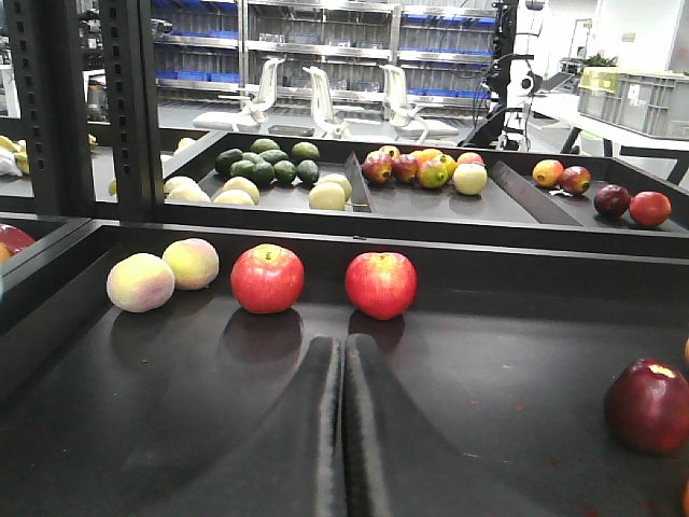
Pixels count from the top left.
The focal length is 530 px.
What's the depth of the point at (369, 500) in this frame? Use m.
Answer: 0.066
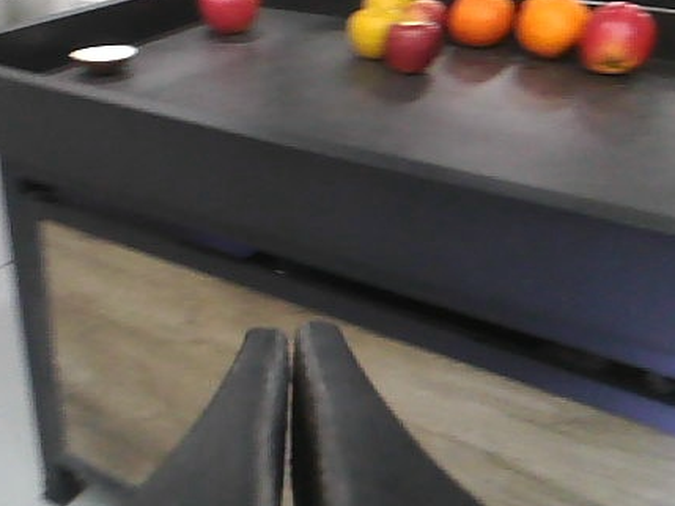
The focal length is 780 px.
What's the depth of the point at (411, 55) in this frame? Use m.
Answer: 1.066
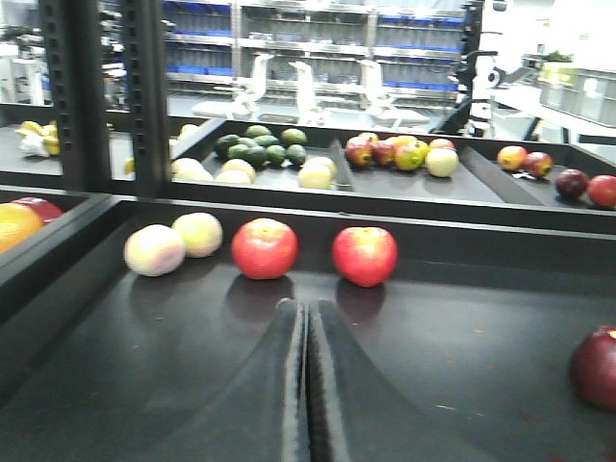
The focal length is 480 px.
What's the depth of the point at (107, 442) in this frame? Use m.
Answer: 0.434
